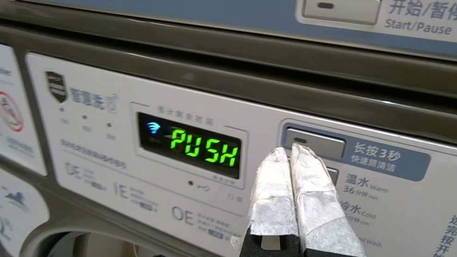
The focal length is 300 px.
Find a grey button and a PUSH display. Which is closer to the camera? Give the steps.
Grey button: pixel (316, 142), depth ~ 14.9 cm
PUSH display: pixel (191, 149), depth ~ 17.7 cm
Comparison: 14.9 < 17.7
Answer: grey button
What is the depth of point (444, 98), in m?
0.124
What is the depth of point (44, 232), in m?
0.299
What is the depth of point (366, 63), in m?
0.127
